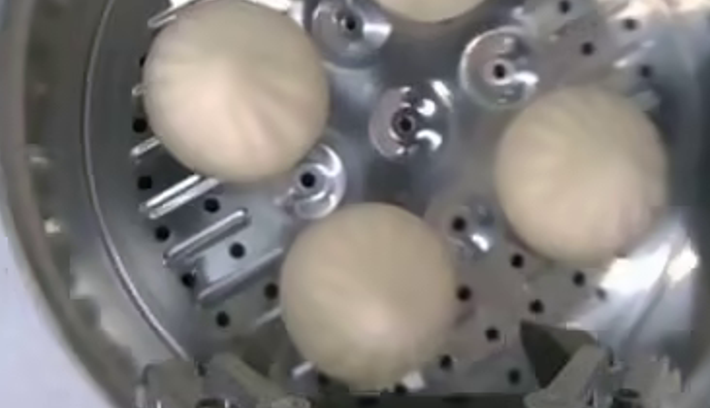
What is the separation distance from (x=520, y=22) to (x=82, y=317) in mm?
220

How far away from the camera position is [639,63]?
0.289 metres

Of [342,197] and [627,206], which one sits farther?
[342,197]

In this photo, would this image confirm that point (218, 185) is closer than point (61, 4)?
No

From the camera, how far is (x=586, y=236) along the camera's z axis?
25.7 centimetres

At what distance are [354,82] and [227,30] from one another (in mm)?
66

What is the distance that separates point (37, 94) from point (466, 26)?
0.180 metres

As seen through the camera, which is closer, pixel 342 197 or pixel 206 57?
pixel 206 57

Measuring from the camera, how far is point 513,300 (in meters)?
0.293

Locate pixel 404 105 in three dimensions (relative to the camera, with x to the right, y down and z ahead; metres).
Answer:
(0.023, -0.045, 0.291)

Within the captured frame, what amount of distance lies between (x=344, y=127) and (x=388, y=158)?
0.025m

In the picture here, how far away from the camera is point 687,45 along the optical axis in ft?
0.902

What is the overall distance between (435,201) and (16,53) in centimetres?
17.5

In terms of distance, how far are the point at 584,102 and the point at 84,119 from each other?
0.689ft

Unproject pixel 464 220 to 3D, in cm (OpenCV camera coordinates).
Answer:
(5.1, 0.8, 29.2)

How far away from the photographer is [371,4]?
0.290 m

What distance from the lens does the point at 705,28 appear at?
10.42 inches

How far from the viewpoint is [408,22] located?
29.1cm

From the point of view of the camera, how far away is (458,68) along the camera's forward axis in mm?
291

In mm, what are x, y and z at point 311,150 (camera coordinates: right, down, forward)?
(-19, -24, 288)

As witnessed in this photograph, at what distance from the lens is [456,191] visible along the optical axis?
0.292 meters
